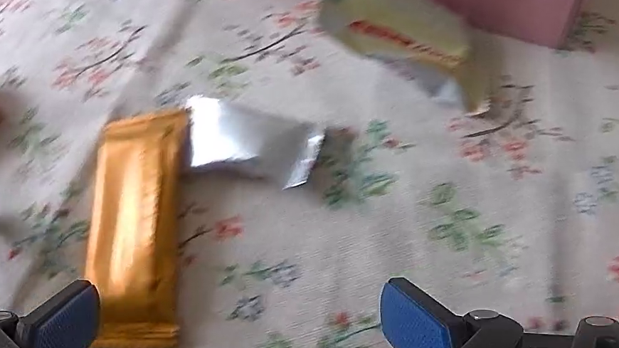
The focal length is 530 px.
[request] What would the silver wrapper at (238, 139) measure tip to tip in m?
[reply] At full length, the silver wrapper at (238, 139) measures close to 0.055 metres.
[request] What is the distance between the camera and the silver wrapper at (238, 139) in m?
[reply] The silver wrapper at (238, 139) appears at a camera distance of 0.216 metres.
